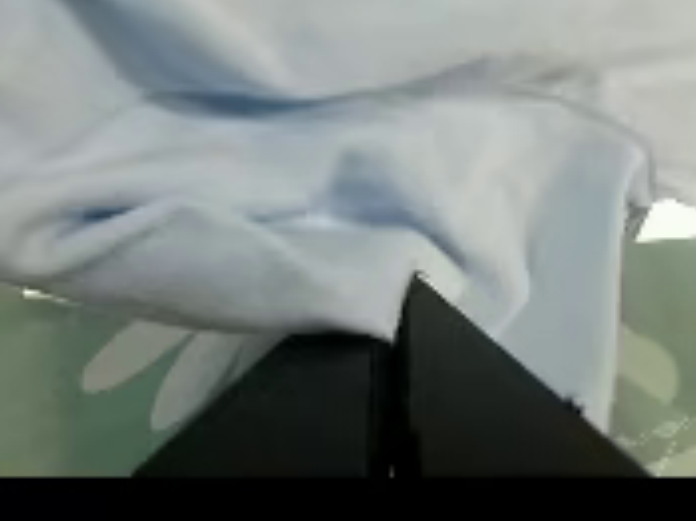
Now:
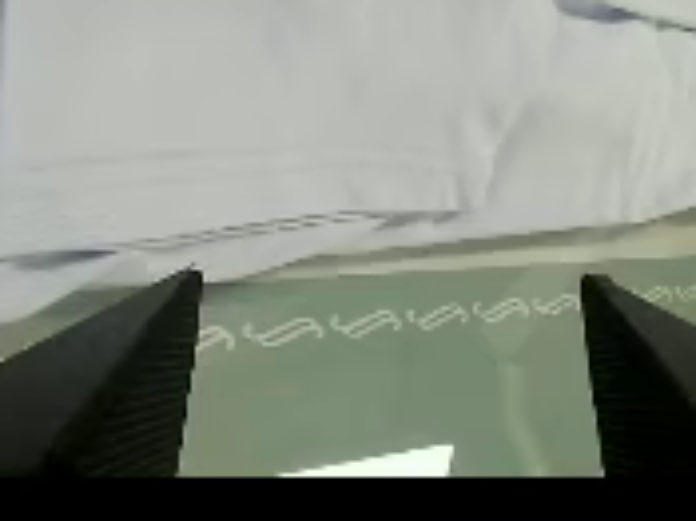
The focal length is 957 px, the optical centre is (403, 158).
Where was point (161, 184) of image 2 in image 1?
out of view
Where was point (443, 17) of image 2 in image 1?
out of view
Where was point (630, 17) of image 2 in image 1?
out of view
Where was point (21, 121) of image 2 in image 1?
out of view
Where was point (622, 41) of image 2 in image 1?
out of view
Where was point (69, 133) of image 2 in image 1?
out of view
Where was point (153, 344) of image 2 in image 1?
on the gripper
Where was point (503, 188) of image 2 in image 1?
out of view
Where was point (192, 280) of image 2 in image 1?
on the gripper
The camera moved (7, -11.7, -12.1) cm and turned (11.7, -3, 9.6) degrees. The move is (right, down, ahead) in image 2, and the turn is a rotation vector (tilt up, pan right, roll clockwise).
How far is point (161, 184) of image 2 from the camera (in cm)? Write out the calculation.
Same point in image 1: out of view, so can't triangulate
Estimated depth ≈ 27.9 cm
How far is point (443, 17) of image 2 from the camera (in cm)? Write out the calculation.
Same point in image 1: out of view, so can't triangulate
Estimated depth ≈ 33.3 cm
